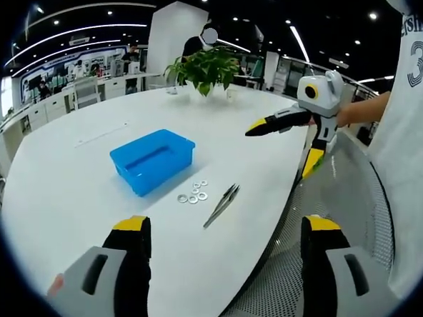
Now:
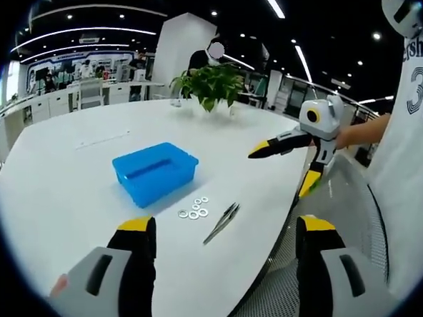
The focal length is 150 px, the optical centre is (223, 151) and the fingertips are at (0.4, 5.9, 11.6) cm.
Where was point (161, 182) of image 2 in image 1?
[158, 168]
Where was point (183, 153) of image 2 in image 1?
[181, 138]
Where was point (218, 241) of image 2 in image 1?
[218, 225]
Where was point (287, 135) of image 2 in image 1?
[285, 112]
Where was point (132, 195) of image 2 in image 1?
[132, 185]
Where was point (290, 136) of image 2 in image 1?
[288, 113]
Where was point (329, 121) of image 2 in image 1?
[328, 97]
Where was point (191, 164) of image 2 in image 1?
[188, 148]
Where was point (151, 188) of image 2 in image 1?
[150, 176]
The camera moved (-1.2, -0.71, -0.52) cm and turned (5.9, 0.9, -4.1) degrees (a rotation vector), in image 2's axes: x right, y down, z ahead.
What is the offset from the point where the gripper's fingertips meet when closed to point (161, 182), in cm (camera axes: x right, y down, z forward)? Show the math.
In image 1: (158, 168)
Lens distortion: small
Without the rotation = (158, 168) rotated by (-5.9, -0.9, 4.1) degrees = (152, 179)
Parallax in x = 152 - 161 = -9 px, too small to triangulate
Depth ≈ 25.7 cm
Right of the camera ≈ -11.4 cm
Down from the camera ≈ 5.6 cm
Offset = (right, down, depth) - fingertips = (-11.4, 5.6, 25.7) - (0.4, 5.9, 11.6) = (-11.8, -0.3, 14.1) cm
Would the fingertips close on that exact spot? no
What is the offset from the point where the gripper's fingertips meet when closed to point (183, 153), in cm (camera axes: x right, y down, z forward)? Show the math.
In image 1: (181, 138)
Lens distortion: small
Without the rotation = (181, 138) rotated by (-5.9, -0.9, 4.1) degrees = (179, 150)
Parallax in x = 179 - 183 = -4 px, too small to triangulate
Depth ≈ 35.6 cm
Right of the camera ≈ -9.5 cm
Down from the camera ≈ 0.3 cm
Offset = (right, down, depth) - fingertips = (-9.5, 0.3, 35.6) - (0.4, 5.9, 11.6) = (-9.9, -5.6, 24.0) cm
Would the fingertips close on that exact spot? no
